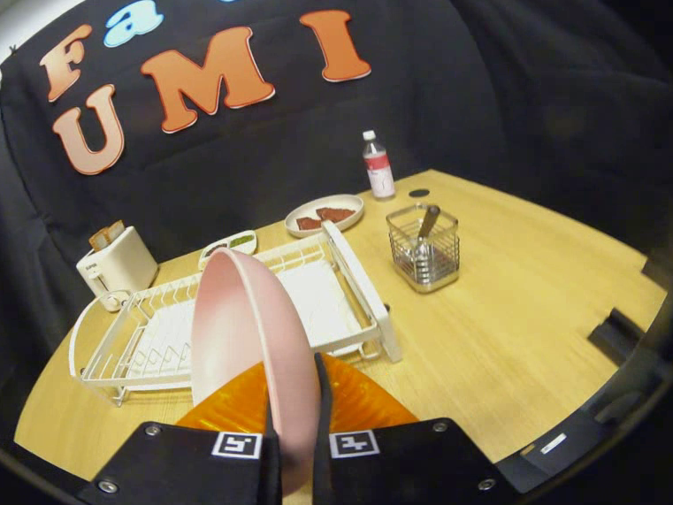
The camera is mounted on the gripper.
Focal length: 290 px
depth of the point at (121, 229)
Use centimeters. 56 centimeters
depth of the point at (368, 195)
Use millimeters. 794 millimeters
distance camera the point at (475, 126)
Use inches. 31 inches
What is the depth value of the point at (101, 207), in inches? 26 inches
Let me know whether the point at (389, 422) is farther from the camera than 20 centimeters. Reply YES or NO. NO
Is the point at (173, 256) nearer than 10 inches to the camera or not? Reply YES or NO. NO
